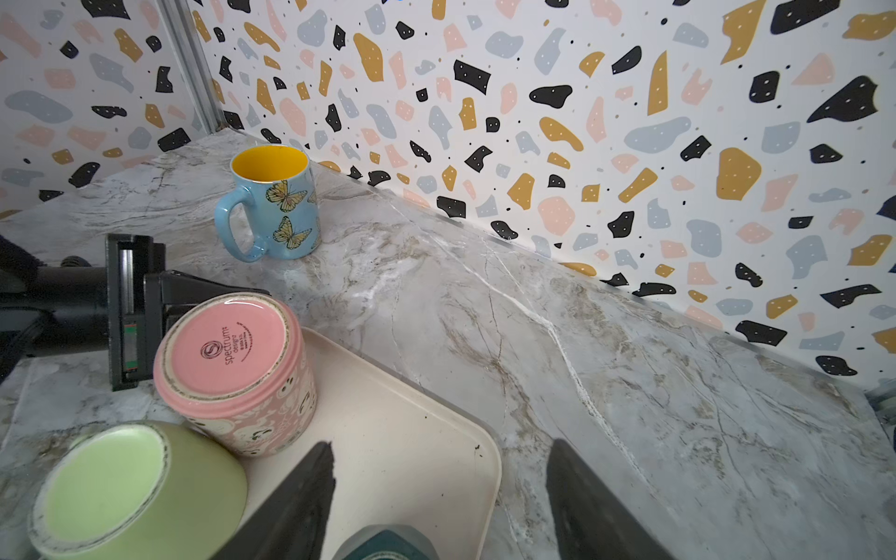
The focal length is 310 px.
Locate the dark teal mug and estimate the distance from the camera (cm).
(x=388, y=542), 16.3 centimeters

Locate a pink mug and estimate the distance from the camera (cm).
(x=232, y=369), 20.6 centimeters

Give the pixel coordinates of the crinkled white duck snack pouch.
not in this picture

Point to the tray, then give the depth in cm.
(x=412, y=437), 30.1 centimeters

